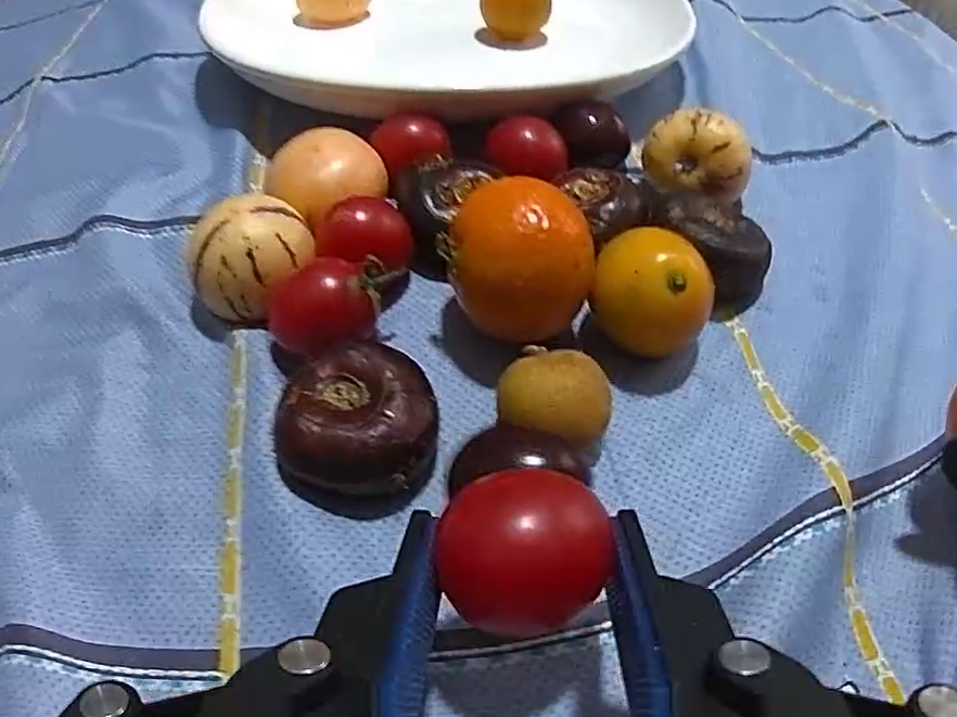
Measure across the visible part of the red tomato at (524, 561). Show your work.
Real size ≈ 3.0 cm
Edges: (524, 468), (524, 637)
Apparent size = 637 − 468 = 169 px
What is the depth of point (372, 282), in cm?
18.4
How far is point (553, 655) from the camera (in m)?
0.139
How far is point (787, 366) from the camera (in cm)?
19.9
